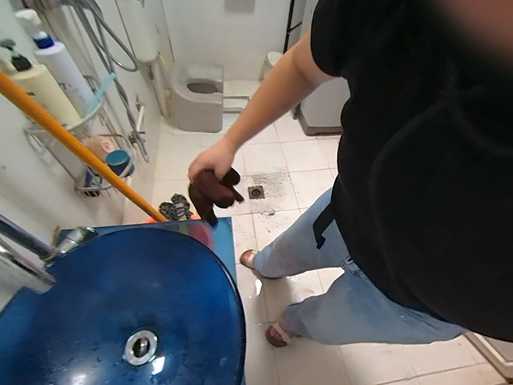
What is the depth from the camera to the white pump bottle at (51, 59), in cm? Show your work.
Edge pixels: (17, 10), (90, 105)
True size across the line of sight ≈ 27.8 cm
Size in the image = √((90 − 17)² + (105 − 10)²) = 120 px
Focal length ≈ 240 px
Distance from the camera = focal length × true size / size in the image = 240 × 27.8 / 120 = 55.6 cm
